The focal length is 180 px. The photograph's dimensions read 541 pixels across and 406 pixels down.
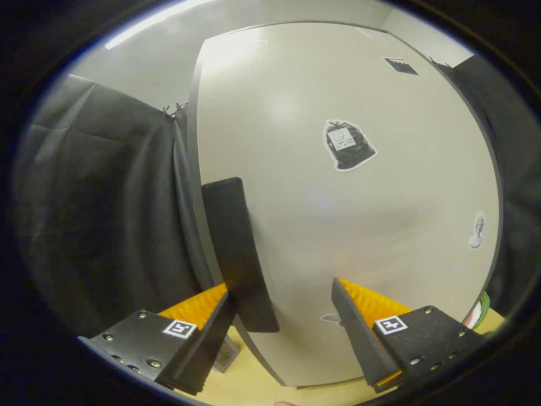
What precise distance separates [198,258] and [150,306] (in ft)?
1.191

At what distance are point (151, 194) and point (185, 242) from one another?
307 mm

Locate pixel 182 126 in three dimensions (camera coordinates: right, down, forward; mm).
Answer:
(-501, -489, 867)

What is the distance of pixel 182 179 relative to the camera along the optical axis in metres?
0.830

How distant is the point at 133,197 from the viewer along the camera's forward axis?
0.613 metres

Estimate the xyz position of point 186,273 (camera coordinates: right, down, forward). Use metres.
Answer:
(-0.403, 0.373, 0.748)

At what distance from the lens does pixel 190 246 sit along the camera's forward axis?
80.2cm

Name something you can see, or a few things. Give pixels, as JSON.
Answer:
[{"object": "dark square", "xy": [401, 66]}, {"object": "black upright bar handle", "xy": [238, 254]}, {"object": "shoe cabinet door", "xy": [350, 225]}, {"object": "small pale sticker", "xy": [477, 230]}, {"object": "black bag sticker", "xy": [348, 145]}]

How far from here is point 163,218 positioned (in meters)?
0.739

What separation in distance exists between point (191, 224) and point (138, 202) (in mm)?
280

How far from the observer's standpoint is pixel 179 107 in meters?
0.899

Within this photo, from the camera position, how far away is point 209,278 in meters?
0.775

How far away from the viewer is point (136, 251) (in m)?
0.568

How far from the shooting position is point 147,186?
0.693 meters
